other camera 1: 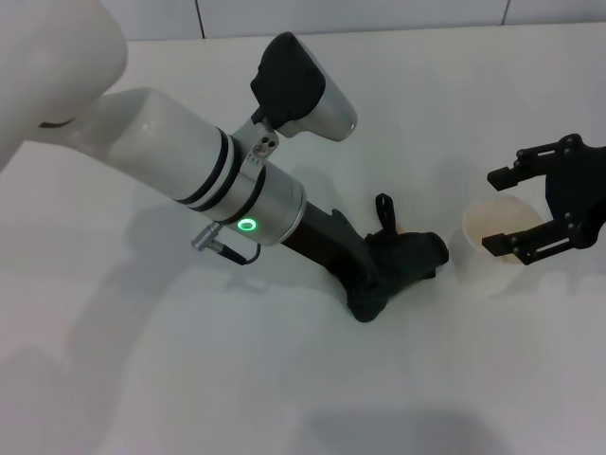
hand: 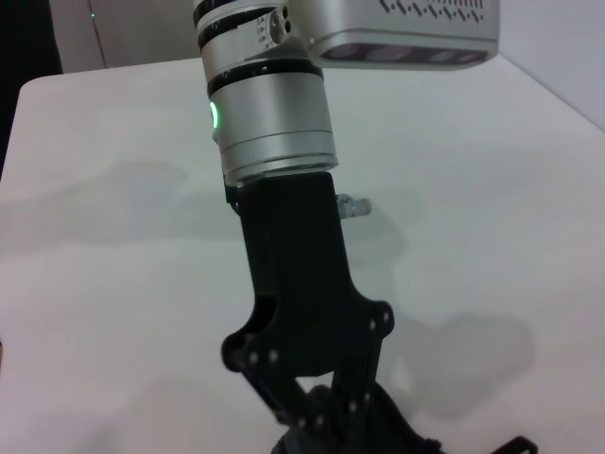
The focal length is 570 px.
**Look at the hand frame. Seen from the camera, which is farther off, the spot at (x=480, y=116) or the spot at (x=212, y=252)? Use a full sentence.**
Looking at the spot at (x=480, y=116) and the spot at (x=212, y=252), the one further back is the spot at (x=480, y=116).

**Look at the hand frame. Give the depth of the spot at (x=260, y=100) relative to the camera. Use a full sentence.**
Measured from the camera, the spot at (x=260, y=100) is 0.242 m away.

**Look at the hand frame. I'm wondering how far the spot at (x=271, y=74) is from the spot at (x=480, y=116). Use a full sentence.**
A string stretched from the spot at (x=480, y=116) to the spot at (x=271, y=74) would measure 0.426 m.

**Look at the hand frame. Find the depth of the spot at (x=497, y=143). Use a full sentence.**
The distance between the lens and the spot at (x=497, y=143) is 0.576 m.

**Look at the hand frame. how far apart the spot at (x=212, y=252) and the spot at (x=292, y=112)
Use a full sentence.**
A string stretched from the spot at (x=212, y=252) to the spot at (x=292, y=112) would measure 0.229 m.

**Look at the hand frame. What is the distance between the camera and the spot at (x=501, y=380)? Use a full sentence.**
From the look of it, the spot at (x=501, y=380) is 0.365 m from the camera.

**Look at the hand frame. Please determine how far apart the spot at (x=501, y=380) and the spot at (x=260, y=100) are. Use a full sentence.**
The spot at (x=501, y=380) and the spot at (x=260, y=100) sit about 0.240 m from each other.

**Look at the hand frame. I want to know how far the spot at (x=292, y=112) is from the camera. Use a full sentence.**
The z-distance from the camera to the spot at (x=292, y=112) is 0.244 m.

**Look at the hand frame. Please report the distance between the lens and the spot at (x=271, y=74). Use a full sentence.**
The depth of the spot at (x=271, y=74) is 0.241 m.

